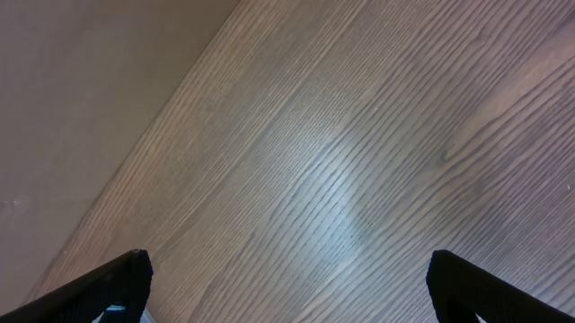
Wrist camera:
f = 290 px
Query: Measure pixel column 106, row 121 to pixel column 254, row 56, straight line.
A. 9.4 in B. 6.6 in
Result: A. 9.4 in
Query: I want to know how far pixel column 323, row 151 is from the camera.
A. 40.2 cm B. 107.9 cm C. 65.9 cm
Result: A. 40.2 cm
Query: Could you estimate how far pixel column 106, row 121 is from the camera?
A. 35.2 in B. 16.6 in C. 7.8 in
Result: B. 16.6 in
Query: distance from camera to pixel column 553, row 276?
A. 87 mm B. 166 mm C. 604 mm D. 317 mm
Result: D. 317 mm
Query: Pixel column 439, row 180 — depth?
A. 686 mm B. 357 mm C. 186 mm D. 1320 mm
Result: B. 357 mm
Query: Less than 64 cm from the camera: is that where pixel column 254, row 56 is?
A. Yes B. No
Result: A. Yes
